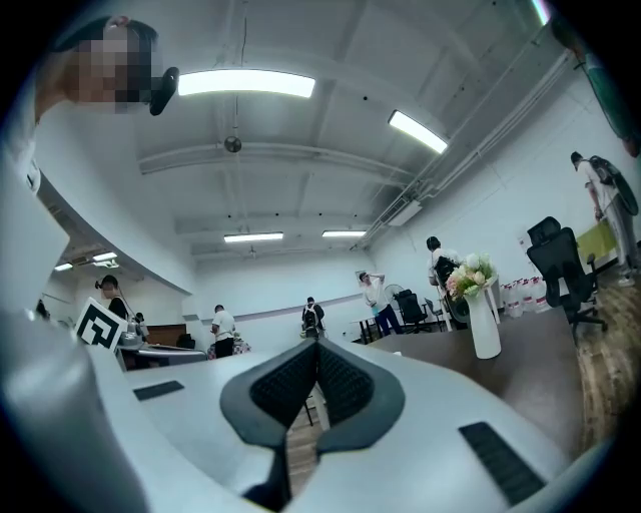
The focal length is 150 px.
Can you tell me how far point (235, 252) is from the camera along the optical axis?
357.1 centimetres

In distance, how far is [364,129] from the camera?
6.256 feet

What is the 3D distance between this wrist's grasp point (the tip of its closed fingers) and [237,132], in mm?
2572

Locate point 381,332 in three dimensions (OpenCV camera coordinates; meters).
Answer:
(1.395, 1.632, 3.190)

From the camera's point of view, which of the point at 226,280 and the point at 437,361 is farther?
the point at 226,280

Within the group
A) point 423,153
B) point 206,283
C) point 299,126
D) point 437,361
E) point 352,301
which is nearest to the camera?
point 437,361

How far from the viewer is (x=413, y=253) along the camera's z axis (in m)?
3.584

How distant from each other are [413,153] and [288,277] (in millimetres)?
4104

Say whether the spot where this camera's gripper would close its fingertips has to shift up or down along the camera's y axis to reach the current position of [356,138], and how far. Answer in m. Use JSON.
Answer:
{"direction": "up", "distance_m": 2.056}

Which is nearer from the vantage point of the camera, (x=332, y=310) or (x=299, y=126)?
(x=299, y=126)

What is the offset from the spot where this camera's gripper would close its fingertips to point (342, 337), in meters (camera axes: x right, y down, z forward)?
(0.594, 2.029, 3.798)

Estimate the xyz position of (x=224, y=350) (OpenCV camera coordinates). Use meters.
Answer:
(-1.758, 1.628, 2.282)

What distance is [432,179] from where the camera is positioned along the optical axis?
97.37 inches

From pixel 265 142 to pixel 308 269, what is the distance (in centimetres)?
321.3

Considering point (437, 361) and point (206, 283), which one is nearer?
point (437, 361)

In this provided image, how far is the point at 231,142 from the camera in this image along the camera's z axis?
1.153m

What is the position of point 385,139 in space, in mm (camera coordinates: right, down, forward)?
(1111, -2104, 2091)

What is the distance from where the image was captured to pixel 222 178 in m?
2.033

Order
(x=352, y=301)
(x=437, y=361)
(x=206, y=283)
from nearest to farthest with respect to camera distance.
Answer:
1. (x=437, y=361)
2. (x=206, y=283)
3. (x=352, y=301)

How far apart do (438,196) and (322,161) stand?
2.668 m

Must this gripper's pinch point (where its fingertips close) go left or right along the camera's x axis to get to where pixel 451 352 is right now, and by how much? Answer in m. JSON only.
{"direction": "right", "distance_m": 0.562}

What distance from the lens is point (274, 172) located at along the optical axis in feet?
7.458

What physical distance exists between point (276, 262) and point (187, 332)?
9.433 ft

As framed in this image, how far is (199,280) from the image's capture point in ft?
10.782

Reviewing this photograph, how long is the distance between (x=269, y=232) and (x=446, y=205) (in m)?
3.756

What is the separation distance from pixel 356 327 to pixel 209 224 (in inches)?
177.64

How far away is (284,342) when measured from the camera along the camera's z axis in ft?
11.377
